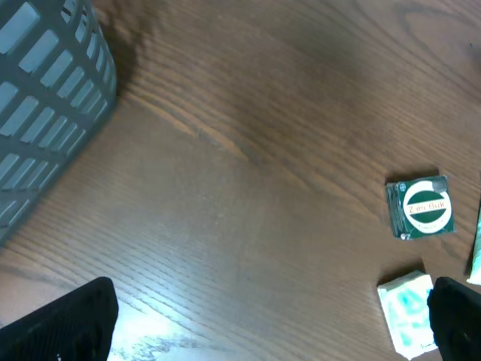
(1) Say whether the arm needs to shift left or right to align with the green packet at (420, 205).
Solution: right
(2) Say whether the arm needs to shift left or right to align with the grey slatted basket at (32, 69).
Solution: left
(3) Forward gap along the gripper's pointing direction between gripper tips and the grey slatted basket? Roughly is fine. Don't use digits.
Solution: twelve centimetres
